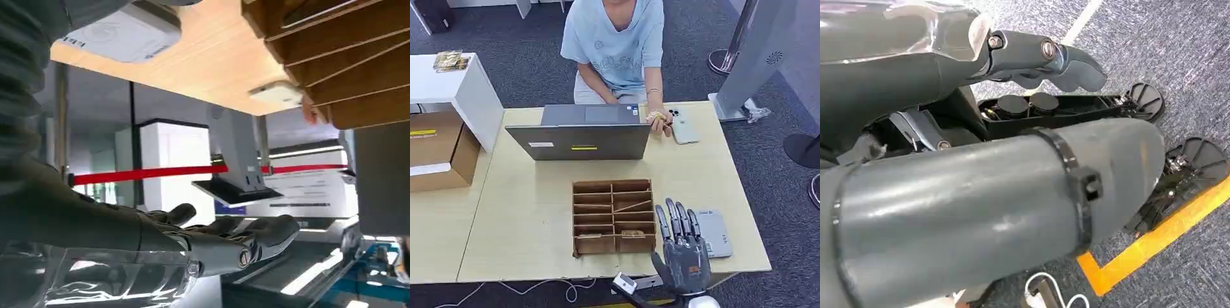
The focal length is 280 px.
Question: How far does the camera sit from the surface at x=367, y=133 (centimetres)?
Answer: The estimated depth of the surface at x=367, y=133 from the camera is 29.8 cm.

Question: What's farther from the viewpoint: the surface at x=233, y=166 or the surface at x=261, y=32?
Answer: Checking the surface at x=233, y=166 against the surface at x=261, y=32, the farther from the camera turns out to be the surface at x=233, y=166.

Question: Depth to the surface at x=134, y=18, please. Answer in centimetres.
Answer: The depth of the surface at x=134, y=18 is 25.3 cm.

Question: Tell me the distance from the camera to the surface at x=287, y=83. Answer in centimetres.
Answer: The surface at x=287, y=83 sits 50.4 cm from the camera.

